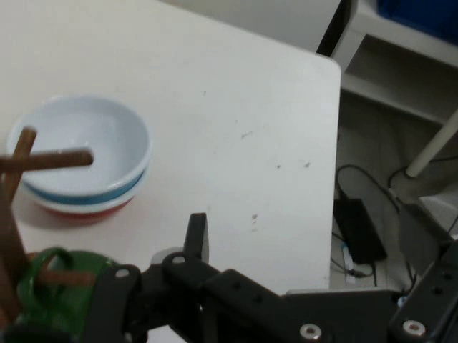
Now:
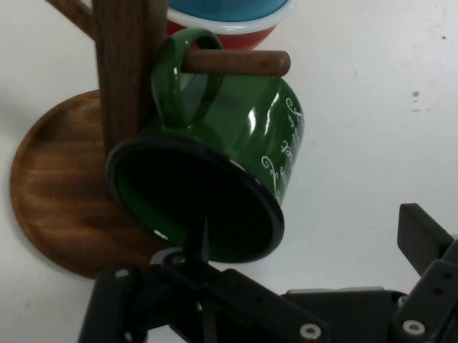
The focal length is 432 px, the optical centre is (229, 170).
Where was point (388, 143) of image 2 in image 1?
[231, 260]
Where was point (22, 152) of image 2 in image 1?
out of view
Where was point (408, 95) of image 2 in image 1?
[249, 218]
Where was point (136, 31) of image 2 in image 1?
[7, 265]
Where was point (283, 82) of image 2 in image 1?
[114, 264]
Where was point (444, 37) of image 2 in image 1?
[278, 165]
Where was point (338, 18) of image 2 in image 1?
[196, 162]
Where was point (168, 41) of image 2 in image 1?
[30, 262]
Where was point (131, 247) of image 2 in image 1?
out of view
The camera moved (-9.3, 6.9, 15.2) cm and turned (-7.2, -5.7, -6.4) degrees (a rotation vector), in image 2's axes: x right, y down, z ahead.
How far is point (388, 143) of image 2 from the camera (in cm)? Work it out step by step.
In image 1: (231, 260)
Lens distortion: small
Without the rotation = (231, 260) rotated by (7.2, 5.7, 6.4) degrees = (267, 207)
Parallax in x = 267 − 388 = -121 px
Pixels from centre = 267 − 229 = 38 px
Depth = (focal length × move right − pixels from centre × move ahead) / parallax = (432 × (-9.3) − 38 × 15.2) / (-121) = (-4017.6 − 577.6) / (-121) = -4595.2 / (-121) = 38.0 cm
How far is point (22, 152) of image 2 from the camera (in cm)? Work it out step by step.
In image 1: out of view, so can't triangulate
Depth by eye ≈ 29.2 cm
